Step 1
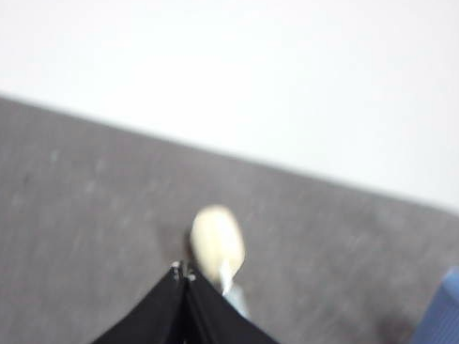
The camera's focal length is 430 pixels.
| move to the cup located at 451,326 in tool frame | right: 10 inches / down: 7 inches / forward: 8 inches |
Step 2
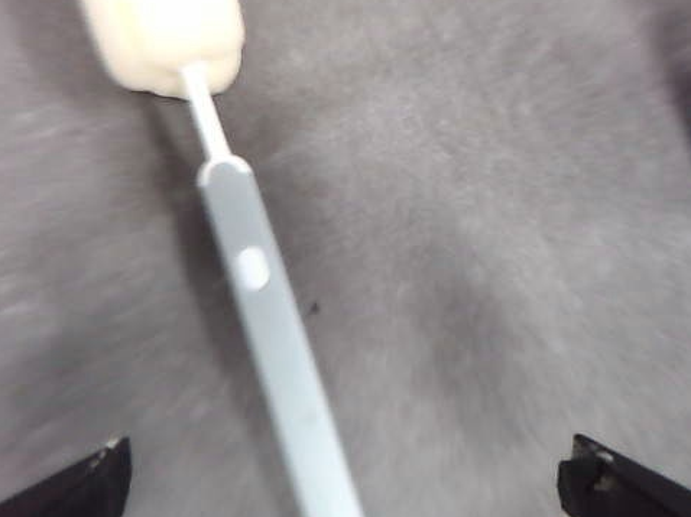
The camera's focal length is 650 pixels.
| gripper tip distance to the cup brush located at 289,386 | 4 inches |
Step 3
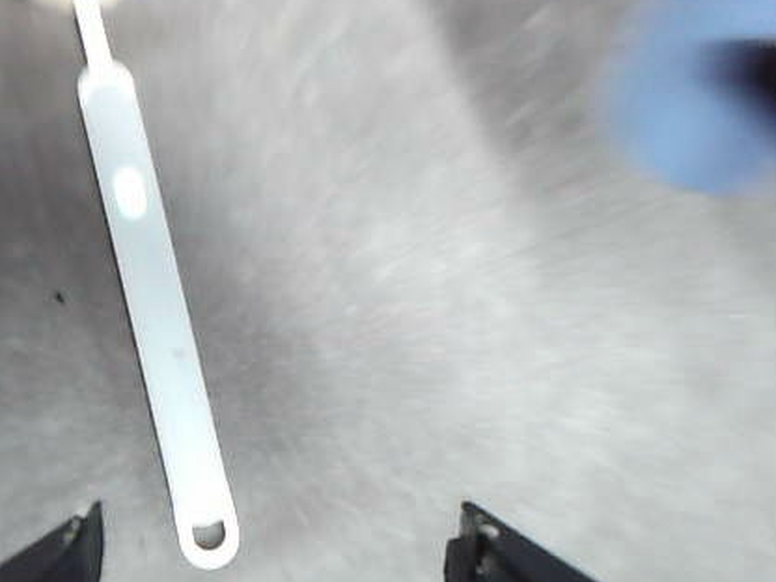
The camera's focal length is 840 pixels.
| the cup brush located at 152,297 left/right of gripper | left |
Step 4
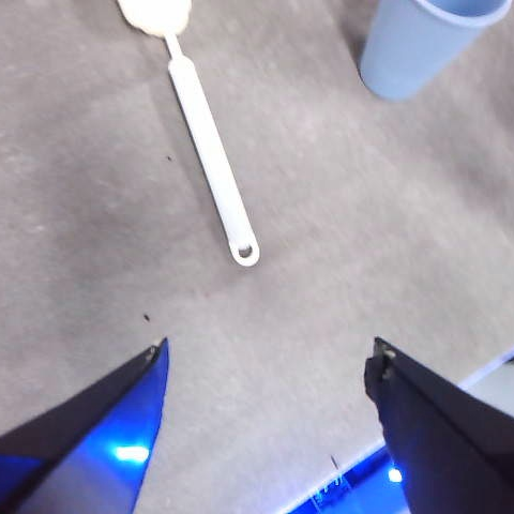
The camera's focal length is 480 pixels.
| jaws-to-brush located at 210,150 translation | left: 2 inches / up: 1 inch / forward: 10 inches |
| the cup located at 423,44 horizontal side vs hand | right |
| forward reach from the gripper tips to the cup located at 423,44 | 10 inches |
